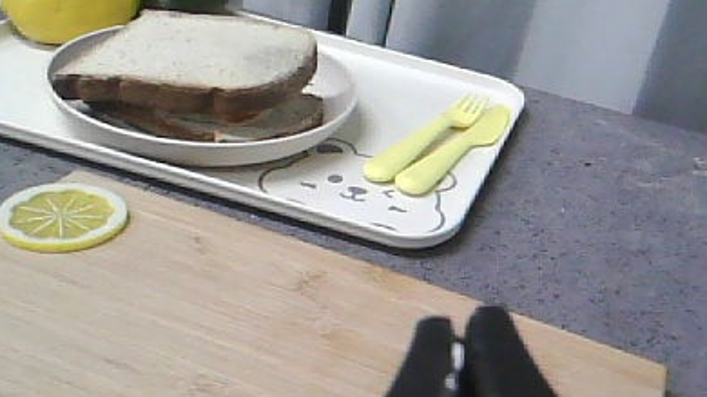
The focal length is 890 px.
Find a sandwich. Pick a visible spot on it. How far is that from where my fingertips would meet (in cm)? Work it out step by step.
Where the fingertips would meet: pixel (478, 380), depth ≈ 11.7 cm
Sandwich: pixel (180, 75), depth ≈ 53.3 cm
Ahead = object depth - fingertip depth = 53.3 - 11.7 = 41.6 cm
Right of the fingertips ≈ -16.7 cm
Down from the fingertips ≈ -6.8 cm
Total distance = √(ahead² + right² + down²) = √(41.6² + (-16.7)² + (-6.8)²) = 45.3 cm
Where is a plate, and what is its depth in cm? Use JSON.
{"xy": [334, 84], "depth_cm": 65.0}
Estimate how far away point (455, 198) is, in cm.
55.1
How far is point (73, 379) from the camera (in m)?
0.349
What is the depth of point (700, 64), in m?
0.744
